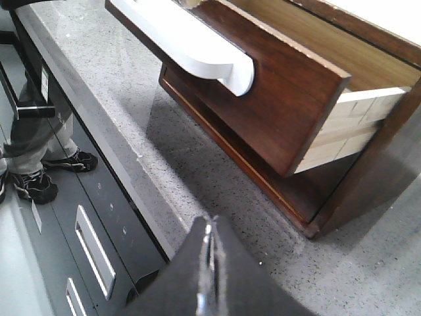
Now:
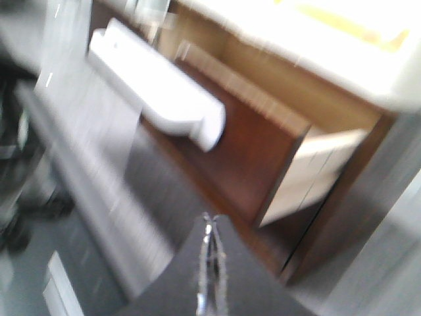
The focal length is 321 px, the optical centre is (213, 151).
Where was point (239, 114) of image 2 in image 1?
[276, 55]
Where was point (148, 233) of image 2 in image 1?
[173, 185]
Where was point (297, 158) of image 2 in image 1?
[339, 103]
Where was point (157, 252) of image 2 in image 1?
[182, 204]
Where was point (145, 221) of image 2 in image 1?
[170, 174]
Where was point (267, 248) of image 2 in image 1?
[293, 204]
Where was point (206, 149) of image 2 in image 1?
[237, 94]
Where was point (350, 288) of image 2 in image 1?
[376, 246]
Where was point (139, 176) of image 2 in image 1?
[162, 130]
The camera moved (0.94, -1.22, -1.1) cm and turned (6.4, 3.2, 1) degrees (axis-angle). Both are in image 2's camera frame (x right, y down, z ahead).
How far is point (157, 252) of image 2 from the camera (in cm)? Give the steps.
Match in image 1: (182, 204)
Lens distortion: small
With the camera's turn undone = (182, 204) rotated by (-6.4, -3.2, -1) degrees = (164, 243)
Shift in y = 243 − 252 = -9 px, too small to triangulate
Depth by eye ≈ 33.9 cm
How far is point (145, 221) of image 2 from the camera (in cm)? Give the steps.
Match in image 1: (170, 174)
Lens distortion: small
With the camera's turn undone = (170, 174) rotated by (-6.4, -3.2, -1) degrees = (152, 212)
Shift in y = 212 − 221 = -9 px, too small to triangulate
Depth by eye ≈ 37.0 cm
